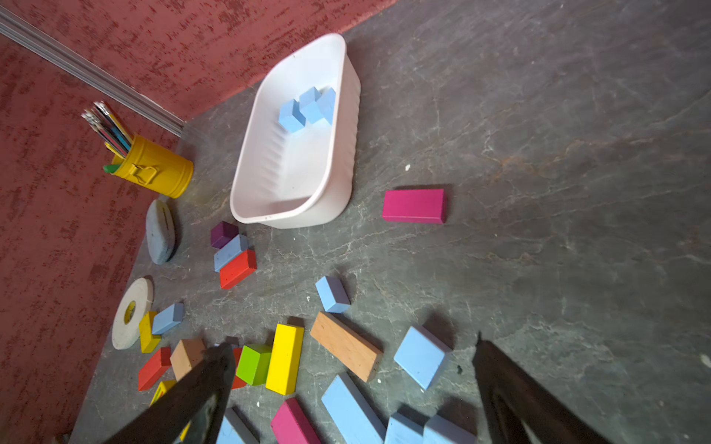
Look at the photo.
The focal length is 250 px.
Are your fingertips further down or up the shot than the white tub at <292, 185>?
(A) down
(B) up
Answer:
(A)
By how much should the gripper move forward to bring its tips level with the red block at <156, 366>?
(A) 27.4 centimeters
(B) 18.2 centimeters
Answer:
(B)
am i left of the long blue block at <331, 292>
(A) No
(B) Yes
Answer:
(A)
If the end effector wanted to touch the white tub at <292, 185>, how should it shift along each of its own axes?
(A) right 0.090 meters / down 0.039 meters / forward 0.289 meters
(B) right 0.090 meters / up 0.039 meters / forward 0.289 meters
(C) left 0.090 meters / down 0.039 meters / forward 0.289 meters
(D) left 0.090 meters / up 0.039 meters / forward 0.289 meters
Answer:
(C)
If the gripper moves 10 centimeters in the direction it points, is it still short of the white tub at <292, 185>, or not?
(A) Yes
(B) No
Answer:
(A)
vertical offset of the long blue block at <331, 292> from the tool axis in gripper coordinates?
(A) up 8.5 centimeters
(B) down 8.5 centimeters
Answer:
(B)
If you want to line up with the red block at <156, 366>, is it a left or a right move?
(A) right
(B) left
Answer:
(B)
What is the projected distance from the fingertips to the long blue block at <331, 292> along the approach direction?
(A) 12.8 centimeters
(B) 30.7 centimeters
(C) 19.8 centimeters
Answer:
(A)
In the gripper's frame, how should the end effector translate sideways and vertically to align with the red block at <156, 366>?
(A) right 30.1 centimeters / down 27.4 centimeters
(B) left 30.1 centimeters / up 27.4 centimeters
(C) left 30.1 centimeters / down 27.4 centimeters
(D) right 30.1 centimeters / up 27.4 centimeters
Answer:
(C)
